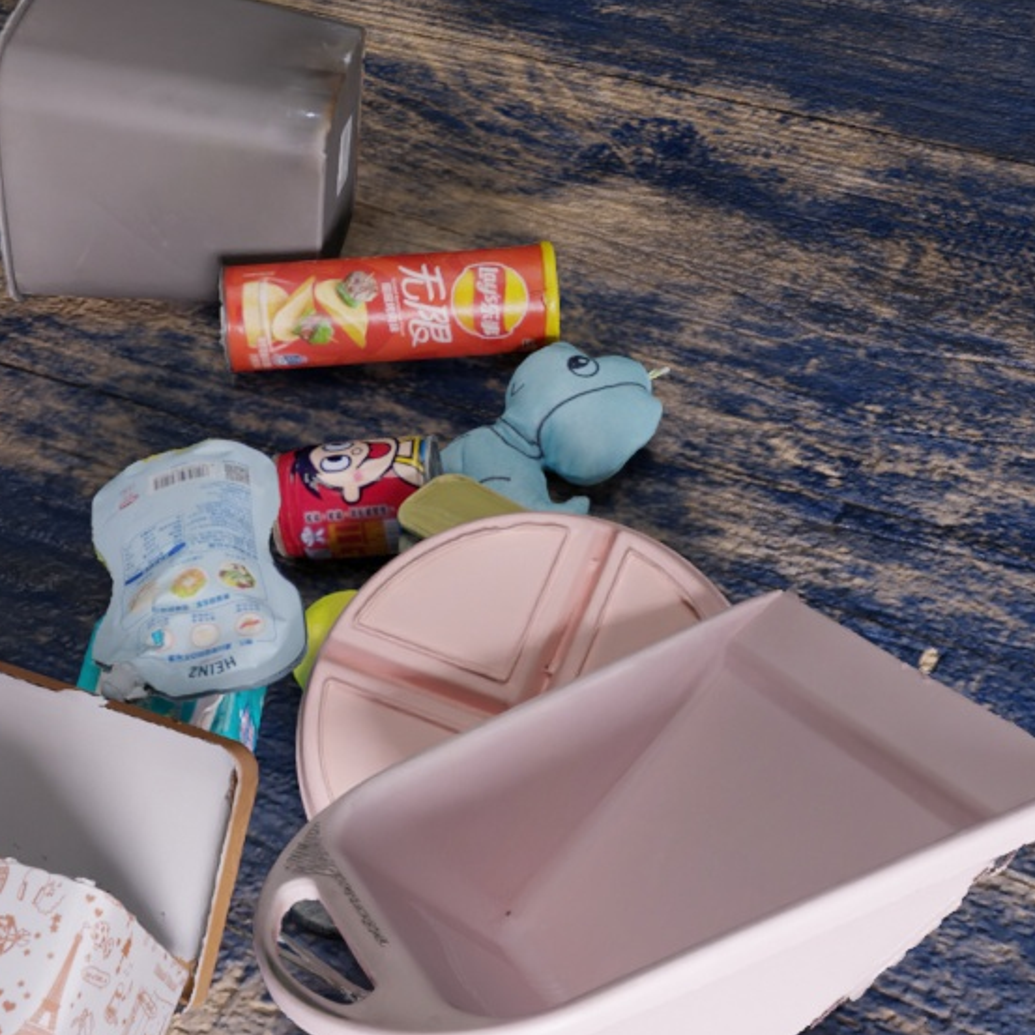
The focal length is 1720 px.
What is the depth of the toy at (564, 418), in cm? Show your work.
Edges: (624, 356), (502, 495)
True span parallel to the image plane ~ 11.1 cm
Span in pixels = sqrt((624 - 502)**2 + (495 - 356)**2) = 185 px
Distance = focal length * true span / span in pixels = 1720 * 11.1 / 185 = 103.2 cm
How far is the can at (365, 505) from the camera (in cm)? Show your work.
Edges: (277, 471), (439, 471)
True span parallel to the image plane ~ 9.2 cm
Span in pixels = 439 - 277 = 162 px
Distance = focal length * true span / span in pixels = 1720 * 9.2 / 162 = 97.7 cm
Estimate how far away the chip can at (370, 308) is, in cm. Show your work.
Edges: (220, 321), (559, 295)
True span parallel to the image plane ~ 21.9 cm
Span in pixels = sqrt((559 - 220)**2 + (321 - 295)**2) = 340 px
Distance = focal length * true span / span in pixels = 1720 * 21.9 / 340 = 110.8 cm
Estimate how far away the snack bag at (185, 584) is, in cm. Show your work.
Edges: (198, 442), (196, 696)
True span parallel to the image plane ~ 13.3 cm
Span in pixels = sqrt((198 - 196)**2 + (696 - 442)**2) = 254 px
Distance = focal length * true span / span in pixels = 1720 * 13.3 / 254 = 90.1 cm
